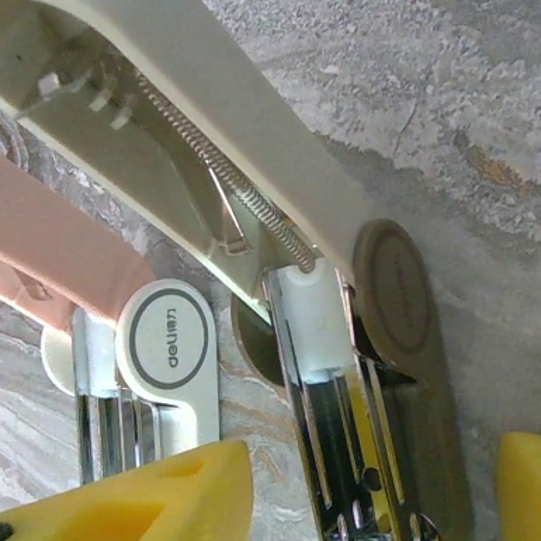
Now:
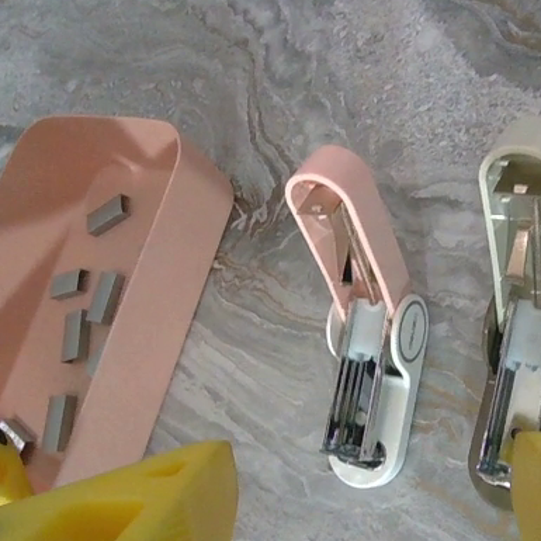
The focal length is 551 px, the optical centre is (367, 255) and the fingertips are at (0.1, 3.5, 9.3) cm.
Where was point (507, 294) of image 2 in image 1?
[249, 270]
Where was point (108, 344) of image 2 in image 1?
out of view
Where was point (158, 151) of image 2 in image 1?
out of view
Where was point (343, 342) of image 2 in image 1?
[78, 376]
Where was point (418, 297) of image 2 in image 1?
[170, 282]
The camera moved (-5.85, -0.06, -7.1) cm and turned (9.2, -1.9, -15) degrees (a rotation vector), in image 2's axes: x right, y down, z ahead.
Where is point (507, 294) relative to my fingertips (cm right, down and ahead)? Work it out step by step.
Match in image 1: (249, 270)
Lens distortion: small
Without the rotation = (249, 270) rotated by (-9.2, 1.9, 15) degrees = (255, 329)
Shift in x = 255 − 507 = -252 px
Pixels from centre = 255 − 367 = -112 px
Depth = (focal length × move right − pixels from centre × move ahead) ÷ shift = (551 × (-5.85) − (-112) × (-7.1)) ÷ (-252) = (-3223.35 − 795.2) ÷ (-252) = -4018.55 ÷ (-252) = 15.9 cm
Right of the camera = (x − centre x) × depth ÷ focal length = (507 − 367) × 15.9 ÷ 551 = 4.0 cm
Down from the camera = (y − centre y) × depth ÷ focal length = (294 − 255) × 15.9 ÷ 551 = 1.1 cm
Offset = (right, down, depth) − fingertips = (4.0, 1.1, 15.9) − (0.1, 3.5, 9.3) = (3.9, -2.4, 6.6) cm
Between the fingers? no
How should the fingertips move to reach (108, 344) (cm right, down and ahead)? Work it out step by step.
Match in image 1: out of view, so can't triangulate
Depth by eye ≈ 21.8 cm
Right of the camera = (x − centre x) × depth ÷ focal length = (108 − 367) × 21.8 ÷ 551 = -10.2 cm
Down from the camera = (y − centre y) × depth ÷ focal length = (344 − 255) × 21.8 ÷ 551 = 3.5 cm
Offset = (right, down, depth) − fingertips = (-10.2, 3.5, 21.8) − (0.1, 3.5, 9.3) = (-10.3, 0.0, 12.5) cm
Between the fingers? no
